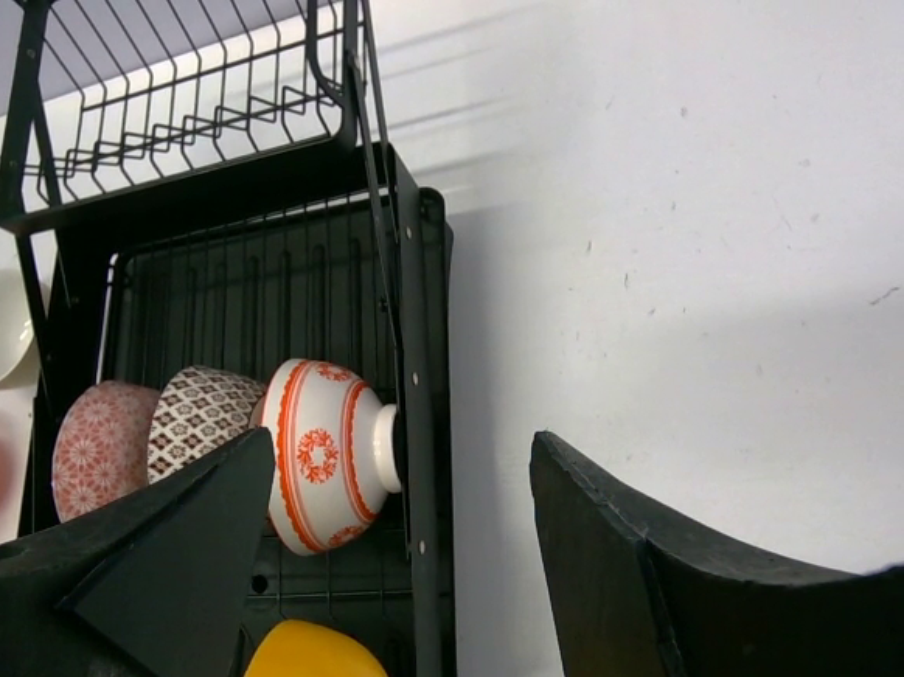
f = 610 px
how far in front of the tool tip is the red-on-white bowl near [330, 426], along the approach
Use cm. Just the number.

9.7

Test item: indicate whether the red-on-white bowl near [330, 426] is located left or right of the gripper.

left

